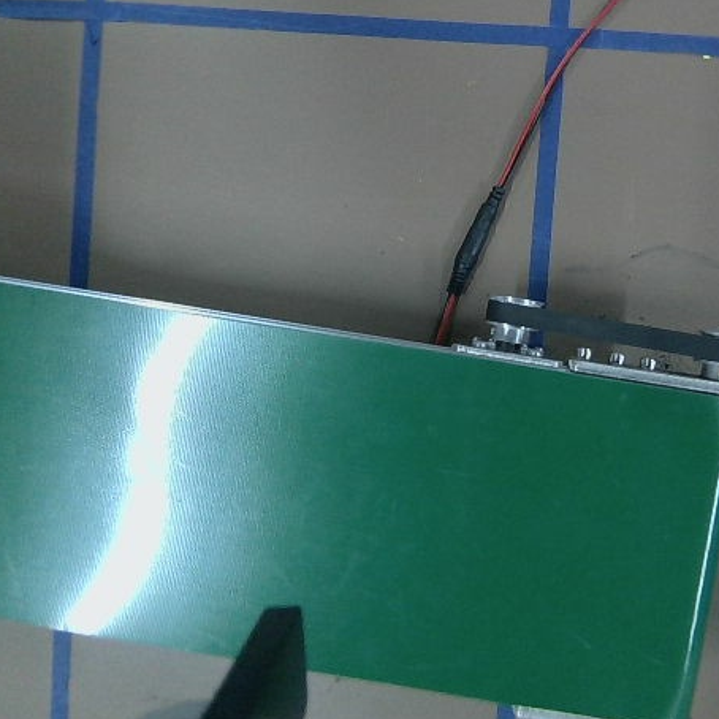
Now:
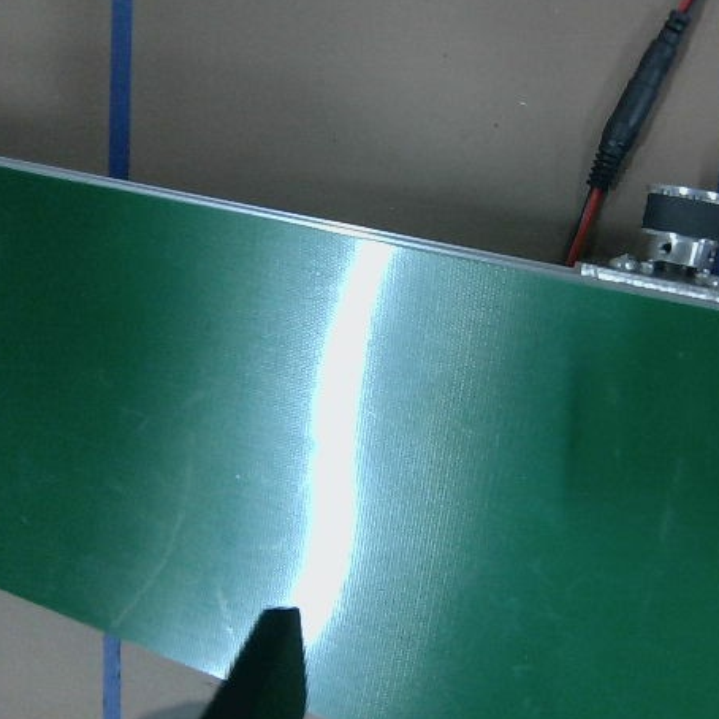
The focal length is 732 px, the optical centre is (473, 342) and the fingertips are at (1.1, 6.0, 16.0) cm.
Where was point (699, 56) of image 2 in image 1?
[511, 213]
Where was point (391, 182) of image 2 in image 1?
[309, 288]
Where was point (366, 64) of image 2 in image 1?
[286, 208]
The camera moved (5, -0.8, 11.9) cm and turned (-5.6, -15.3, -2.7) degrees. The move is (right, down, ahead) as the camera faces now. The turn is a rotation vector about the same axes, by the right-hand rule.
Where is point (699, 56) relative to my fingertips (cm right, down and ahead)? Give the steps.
In image 1: (511, 213)
Lens distortion: small
With the camera's turn undone = (511, 213) rotated by (5.6, 15.3, 2.7) degrees = (727, 135)
Disparity in y = 135 − 56 = 79 px
Pixels from centre = 135 − 342 = -207 px
Depth = (focal length × move down − pixels from centre × move ahead) ÷ disparity = (732 × (-0.8) − (-207) × 11.9) ÷ 79 = (-585.6 − (-2463.3)) ÷ 79 = 1877.7 ÷ 79 = 23.8 cm
Right of the camera = (x − centre x) × depth ÷ focal length = (699 − 473) × 23.8 ÷ 732 = 7.3 cm
Down from the camera = (y − centre y) × depth ÷ focal length = (56 − 342) × 23.8 ÷ 732 = -9.3 cm
From the fingertips = (right, down, depth) − fingertips = (7.3, -9.3, 23.8) − (1.1, 6.0, 16.0) = (6.2, -15.3, 7.8) cm
Would the fingertips close on that exact spot? no
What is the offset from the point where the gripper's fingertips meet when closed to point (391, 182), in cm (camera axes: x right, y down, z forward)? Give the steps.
In image 1: (309, 288)
Lens distortion: small
With the camera's turn undone = (309, 288) rotated by (5.6, 15.3, 2.7) degrees = (511, 214)
Disparity in x = 511 − 391 = 120 px
Pixels from centre = 511 − 473 = 38 px
Depth = (focal length × move right − pixels from centre × move ahead) ÷ disparity = (732 × 5 − 38 × 11.9) ÷ 120 = (3660 − 452.2) ÷ 120 = 3207.8 ÷ 120 = 26.7 cm
Right of the camera = (x − centre x) × depth ÷ focal length = (391 − 473) × 26.7 ÷ 732 = -3.0 cm
Down from the camera = (y − centre y) × depth ÷ focal length = (182 − 342) × 26.7 ÷ 732 = -5.8 cm
From the fingertips = (right, down, depth) − fingertips = (-3.0, -5.8, 26.7) − (1.1, 6.0, 16.0) = (-4.1, -11.8, 10.7) cm
Would the fingertips close on that exact spot? no
